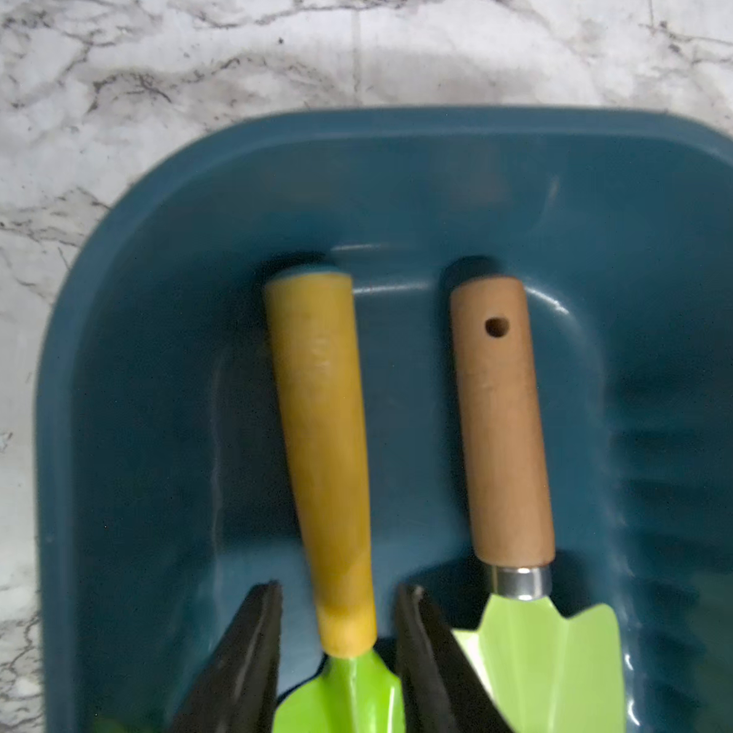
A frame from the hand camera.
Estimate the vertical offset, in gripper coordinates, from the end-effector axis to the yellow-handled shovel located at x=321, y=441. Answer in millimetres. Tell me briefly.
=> Go 20 mm up.
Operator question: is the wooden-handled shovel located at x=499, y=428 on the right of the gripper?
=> yes
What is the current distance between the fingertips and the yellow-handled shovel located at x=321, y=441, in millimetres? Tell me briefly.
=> Looks like 37 mm.
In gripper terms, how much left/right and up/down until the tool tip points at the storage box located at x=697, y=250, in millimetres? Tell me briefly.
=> Go 91 mm to the right and 67 mm up.
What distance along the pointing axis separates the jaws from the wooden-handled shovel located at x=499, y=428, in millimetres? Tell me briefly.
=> 40 mm forward.
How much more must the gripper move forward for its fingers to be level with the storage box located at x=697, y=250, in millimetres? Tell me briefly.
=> Close to 44 mm.
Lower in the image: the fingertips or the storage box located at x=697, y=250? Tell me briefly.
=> The fingertips are lower in the image.
